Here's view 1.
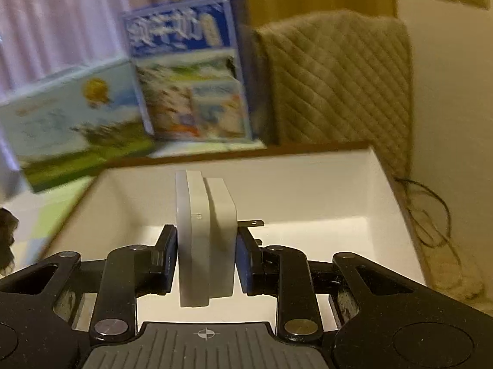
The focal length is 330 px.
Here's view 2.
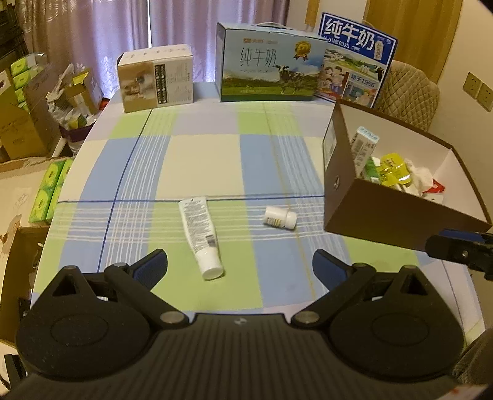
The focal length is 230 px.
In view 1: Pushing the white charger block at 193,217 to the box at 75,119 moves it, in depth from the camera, farther
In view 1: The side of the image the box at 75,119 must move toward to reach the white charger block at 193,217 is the right.
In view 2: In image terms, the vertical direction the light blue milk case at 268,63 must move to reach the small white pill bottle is down.
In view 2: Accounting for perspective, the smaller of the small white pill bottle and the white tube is the small white pill bottle.
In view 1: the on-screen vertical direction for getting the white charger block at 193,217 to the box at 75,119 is up
